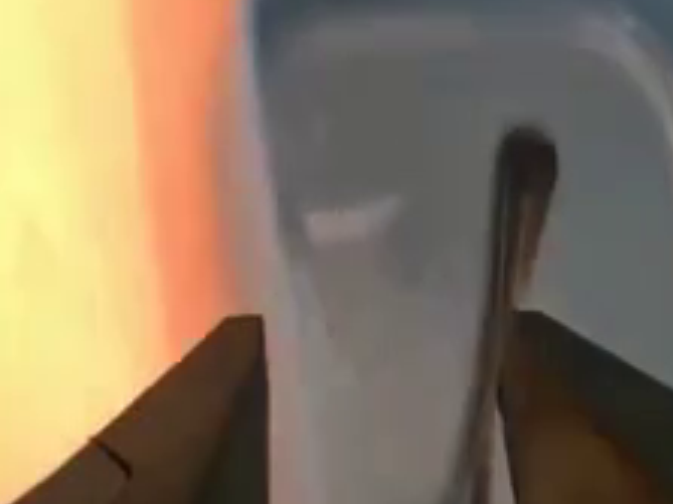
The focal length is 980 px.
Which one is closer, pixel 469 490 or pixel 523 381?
pixel 523 381

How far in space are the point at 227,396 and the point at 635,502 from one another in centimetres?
3.3

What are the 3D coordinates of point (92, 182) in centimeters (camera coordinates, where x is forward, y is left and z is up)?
(24.1, 6.1, 1.7)

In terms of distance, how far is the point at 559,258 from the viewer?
0.277m

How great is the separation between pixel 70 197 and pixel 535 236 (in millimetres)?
126

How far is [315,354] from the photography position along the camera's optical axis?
248 millimetres

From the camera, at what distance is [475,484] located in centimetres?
25.4

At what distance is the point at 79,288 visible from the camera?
23.4cm

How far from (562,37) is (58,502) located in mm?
256

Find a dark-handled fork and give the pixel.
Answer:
[478,414]

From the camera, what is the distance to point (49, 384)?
226mm

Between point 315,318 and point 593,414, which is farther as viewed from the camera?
point 315,318

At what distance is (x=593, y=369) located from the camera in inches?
3.65

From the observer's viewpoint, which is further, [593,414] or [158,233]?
[158,233]

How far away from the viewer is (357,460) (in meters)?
0.245

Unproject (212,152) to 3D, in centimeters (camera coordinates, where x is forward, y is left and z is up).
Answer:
(25.3, 3.2, 2.6)

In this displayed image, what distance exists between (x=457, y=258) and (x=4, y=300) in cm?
11.7

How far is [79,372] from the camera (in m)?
0.229
